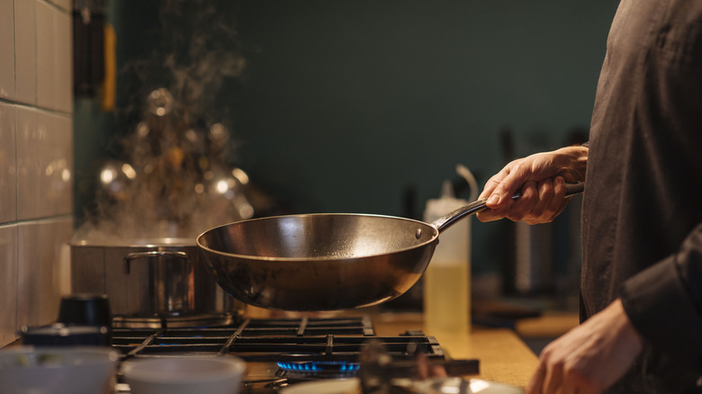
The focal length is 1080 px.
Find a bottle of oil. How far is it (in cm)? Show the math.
Location: (447, 271)
Opposite edges: (447, 332), (449, 183)
Size in the image = sqrt((449 - 447)^2 + (332 - 183)^2) = 149 px
Real size: about 24.6 cm
Distance from the camera = focal length * real size / size in the image = 1080 * 24.6 / 149 = 178.3 cm
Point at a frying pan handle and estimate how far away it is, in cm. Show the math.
Location: (481, 207)
Opposite edges: (431, 223), (584, 183)
Size in the image = sqrt((584 - 431)^2 + (223 - 183)^2) = 158 px
Real size: about 17.9 cm
Distance from the camera = focal length * real size / size in the image = 1080 * 17.9 / 158 = 122.4 cm
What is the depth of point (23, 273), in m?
1.408
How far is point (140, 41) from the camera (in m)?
2.216
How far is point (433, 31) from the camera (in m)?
2.350
